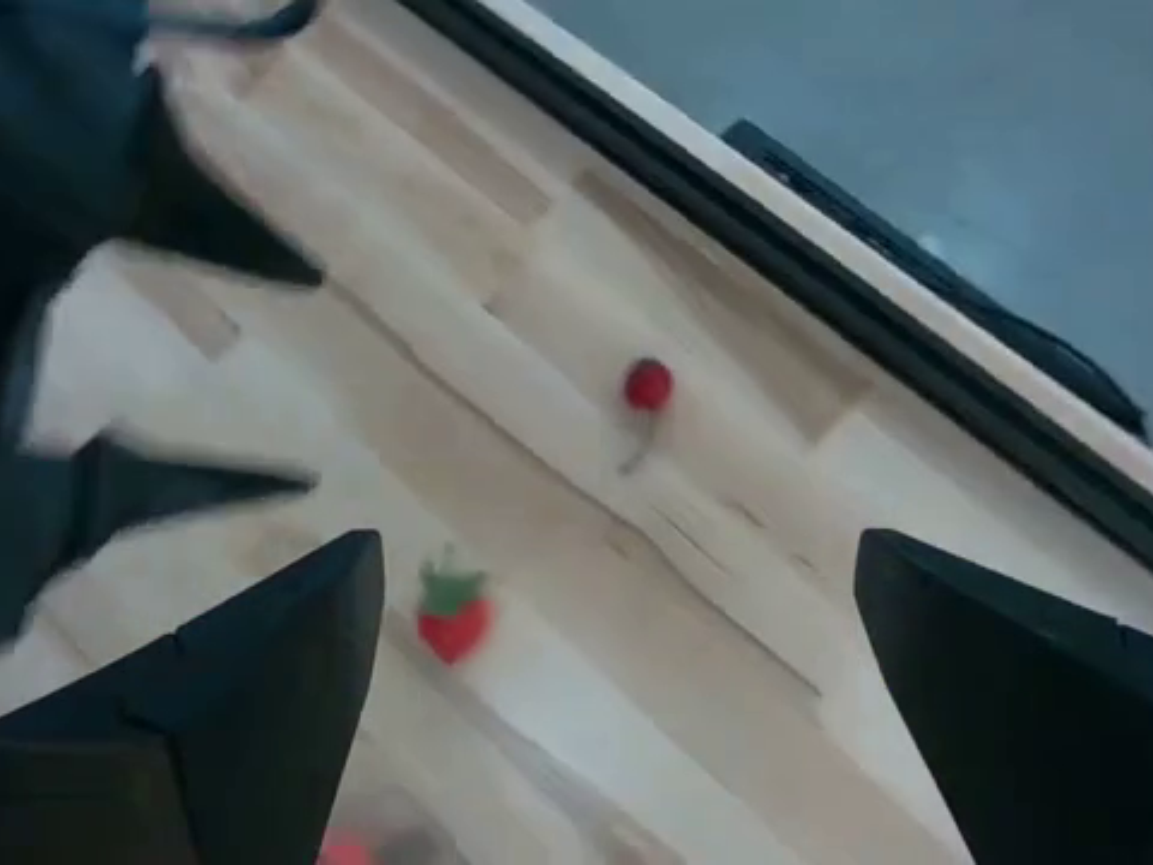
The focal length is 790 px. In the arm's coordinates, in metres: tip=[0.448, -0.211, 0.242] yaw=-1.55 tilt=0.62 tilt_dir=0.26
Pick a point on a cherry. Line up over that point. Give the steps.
Cherry: at (647, 383)
Spot straight below the gripper: (685, 605)
Gap right in the image ≈ -0.013 m
Gap up in the image ≈ 0.096 m
Image right, in the arm's axes = (cos(yaw), sin(yaw)) = (cos(-1.55), sin(-1.55)) = (0.021, -1.000)
Image up, in the arm's axes = (-sin(yaw), cos(yaw)) = (1.000, 0.021)
Move = gap right × image right + gap up × image up = -0.013 × (0.021, -1.000) + 0.096 × (1.000, 0.021) = (0.096, 0.015) m
New position = tip + move = (0.448, -0.211) + (0.096, 0.015) = (0.544, -0.196) m
Length of the move = √(0.096² + 0.015²) = 0.097 m
Already lined up (within 0.02 m)? 0.097 ≥ 0.02, so no
